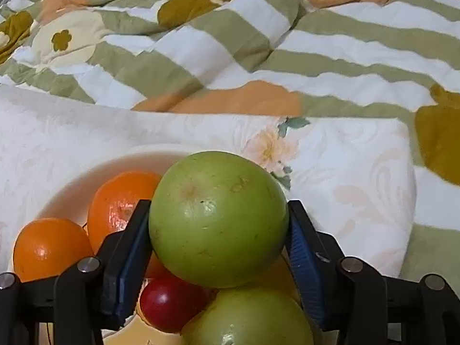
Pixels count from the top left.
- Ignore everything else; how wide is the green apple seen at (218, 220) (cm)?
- approximately 4.8cm
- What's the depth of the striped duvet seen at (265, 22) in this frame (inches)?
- approximately 20.0in
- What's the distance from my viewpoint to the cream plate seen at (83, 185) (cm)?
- approximately 17.2cm
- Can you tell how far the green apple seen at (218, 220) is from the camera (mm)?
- approximately 87mm
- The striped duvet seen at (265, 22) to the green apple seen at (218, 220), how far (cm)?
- approximately 48.6cm
